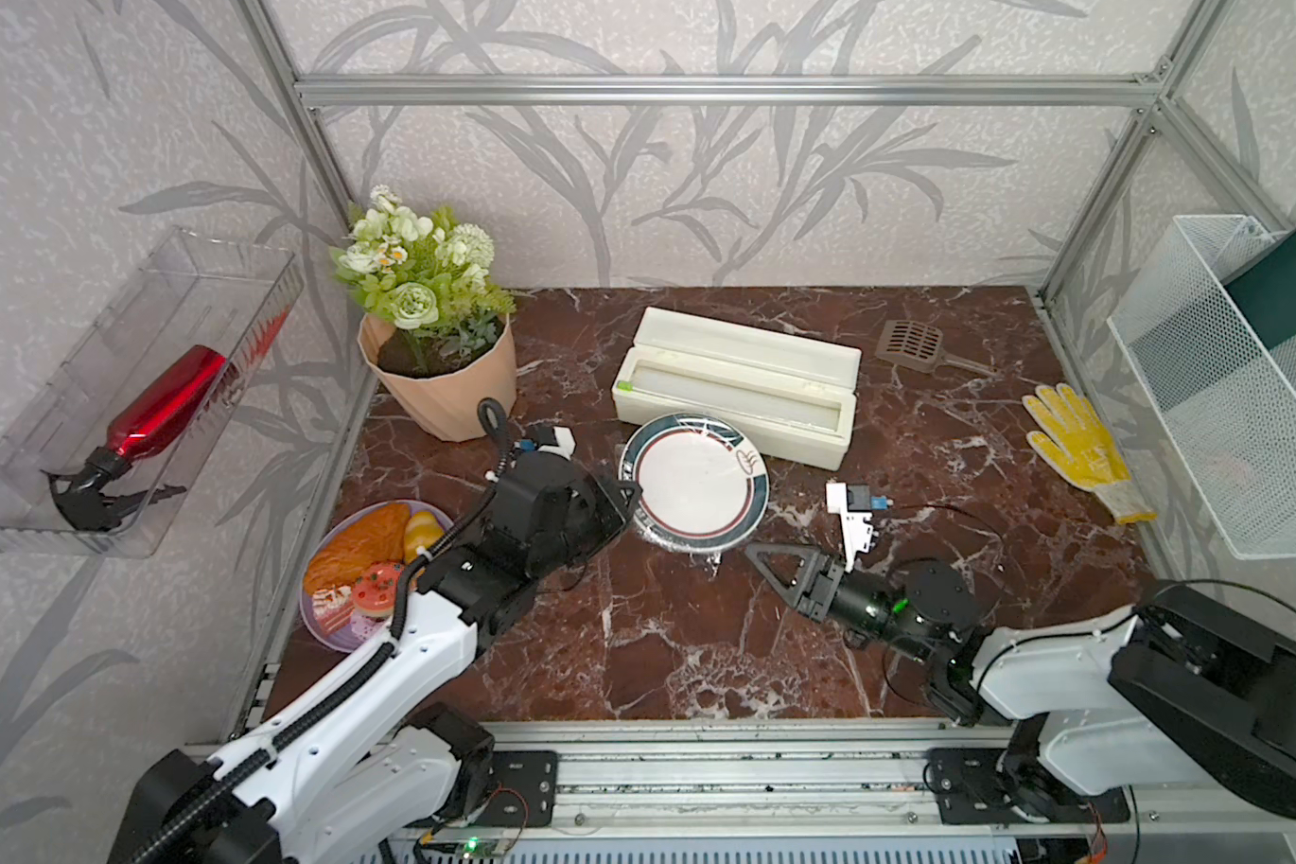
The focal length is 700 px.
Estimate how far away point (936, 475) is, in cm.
100.0
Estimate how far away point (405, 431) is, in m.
1.043
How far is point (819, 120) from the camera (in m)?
1.029
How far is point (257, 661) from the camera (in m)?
0.887
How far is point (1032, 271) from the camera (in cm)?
124.9
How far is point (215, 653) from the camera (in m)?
0.840
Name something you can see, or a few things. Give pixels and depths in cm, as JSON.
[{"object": "artificial flowers in beige pot", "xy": [435, 330], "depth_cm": 92.8}, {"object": "red spray bottle", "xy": [92, 495], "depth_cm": 59.8}, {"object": "brown slotted spatula", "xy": [914, 343], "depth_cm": 112.7}]
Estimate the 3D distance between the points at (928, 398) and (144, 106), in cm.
106.1
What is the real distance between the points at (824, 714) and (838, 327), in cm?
60.6
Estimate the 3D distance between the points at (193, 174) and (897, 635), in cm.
91.3
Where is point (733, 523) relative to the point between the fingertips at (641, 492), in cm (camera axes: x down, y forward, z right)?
3.6, -0.2, 10.7
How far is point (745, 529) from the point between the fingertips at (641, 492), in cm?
12.8
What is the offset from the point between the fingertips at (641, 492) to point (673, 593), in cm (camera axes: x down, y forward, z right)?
14.7, 8.2, 3.4
